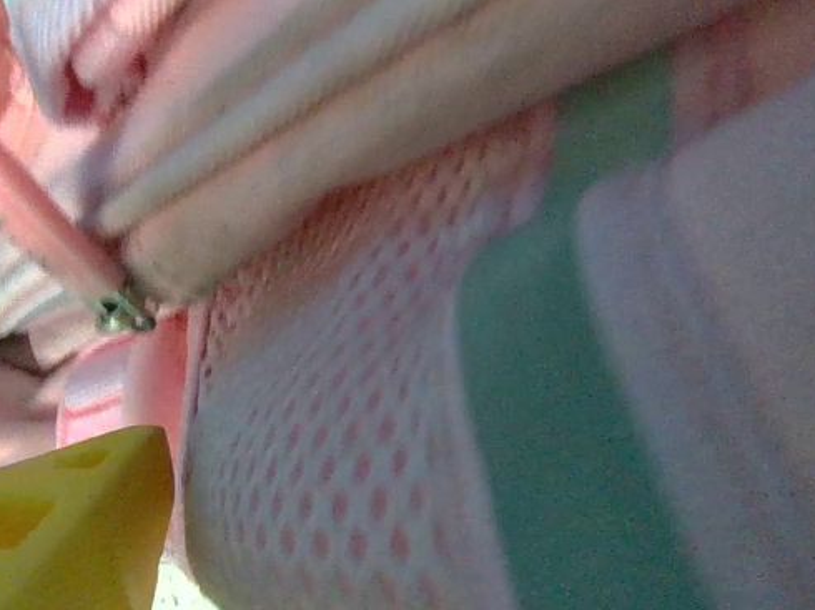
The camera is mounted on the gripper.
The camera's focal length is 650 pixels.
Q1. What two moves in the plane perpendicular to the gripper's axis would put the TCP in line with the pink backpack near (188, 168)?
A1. Left 2.7 centimetres, then up 3.6 centimetres.

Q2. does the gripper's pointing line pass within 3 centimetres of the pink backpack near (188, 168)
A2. No.

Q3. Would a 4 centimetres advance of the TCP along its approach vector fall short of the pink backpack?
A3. No.

